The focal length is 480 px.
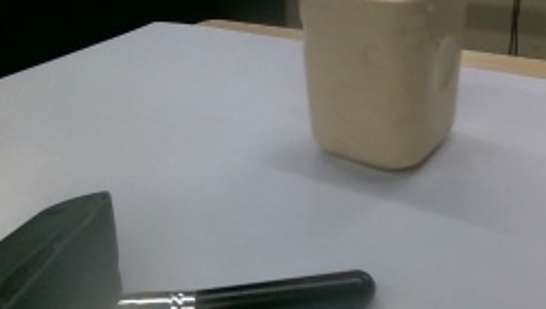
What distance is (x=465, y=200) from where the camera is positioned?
26.6 centimetres

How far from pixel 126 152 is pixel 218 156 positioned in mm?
77

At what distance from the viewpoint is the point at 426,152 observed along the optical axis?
29.6 cm

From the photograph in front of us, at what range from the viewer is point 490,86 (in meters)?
0.390

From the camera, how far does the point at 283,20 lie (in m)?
1.500

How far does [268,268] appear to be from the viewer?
0.240 metres

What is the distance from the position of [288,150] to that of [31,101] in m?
0.294

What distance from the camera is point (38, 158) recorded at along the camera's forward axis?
380 millimetres

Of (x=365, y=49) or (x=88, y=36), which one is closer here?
(x=365, y=49)

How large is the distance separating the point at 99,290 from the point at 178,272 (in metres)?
0.169

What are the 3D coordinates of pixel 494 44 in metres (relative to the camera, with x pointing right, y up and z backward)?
(0.683, 0.338, -1.441)

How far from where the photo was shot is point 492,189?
0.272 m

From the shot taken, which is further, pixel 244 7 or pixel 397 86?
pixel 244 7

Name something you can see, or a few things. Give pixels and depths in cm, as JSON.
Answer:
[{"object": "cup", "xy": [384, 64], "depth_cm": 26.0}]

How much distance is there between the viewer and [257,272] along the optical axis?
0.239 m

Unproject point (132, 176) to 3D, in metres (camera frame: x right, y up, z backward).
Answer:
(-0.097, -0.016, -0.337)

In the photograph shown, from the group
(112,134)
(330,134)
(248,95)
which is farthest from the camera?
(248,95)

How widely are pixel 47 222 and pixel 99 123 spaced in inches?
14.30
